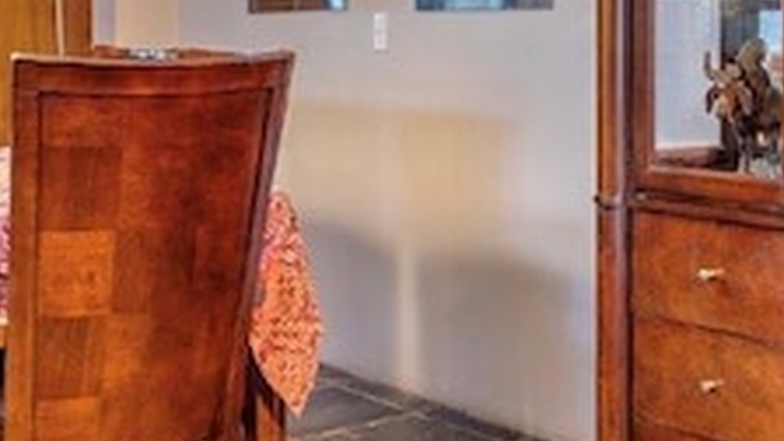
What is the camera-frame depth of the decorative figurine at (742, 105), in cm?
262.5
